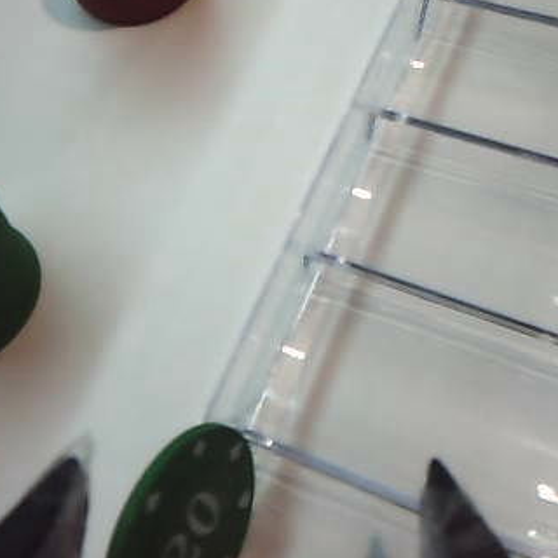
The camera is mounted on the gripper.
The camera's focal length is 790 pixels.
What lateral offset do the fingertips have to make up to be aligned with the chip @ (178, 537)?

Left 1.6 cm.

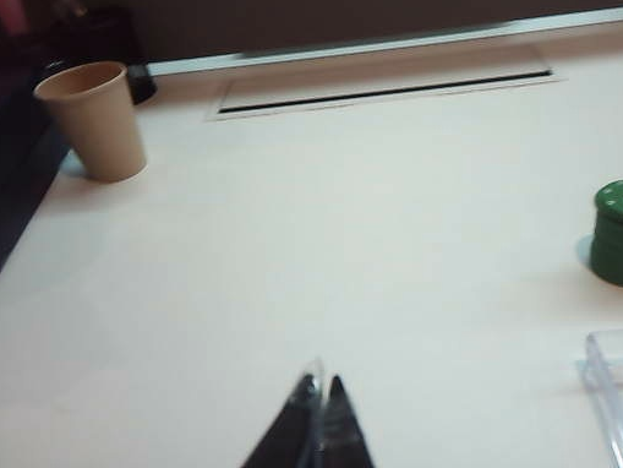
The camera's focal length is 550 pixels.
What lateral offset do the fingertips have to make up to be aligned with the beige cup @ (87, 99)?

Left 23.1 cm.

